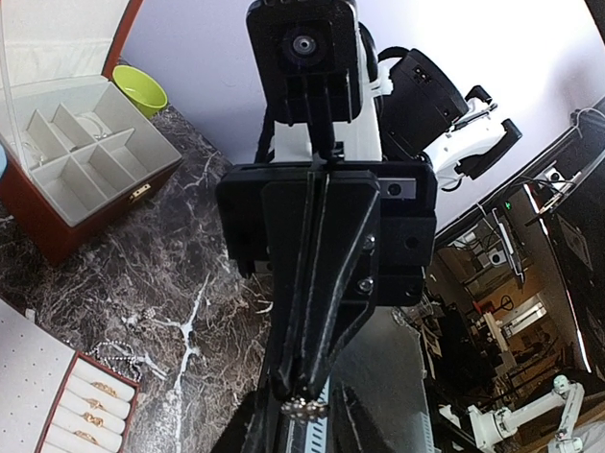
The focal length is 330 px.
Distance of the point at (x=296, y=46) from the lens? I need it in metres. Roughly 0.097 m.
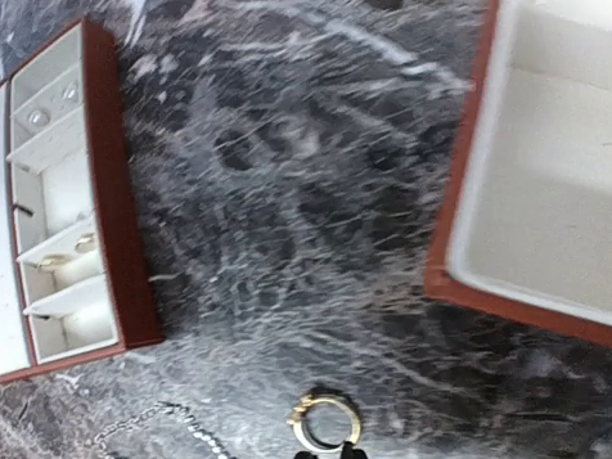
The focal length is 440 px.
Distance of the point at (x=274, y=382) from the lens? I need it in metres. Roughly 0.151 m.
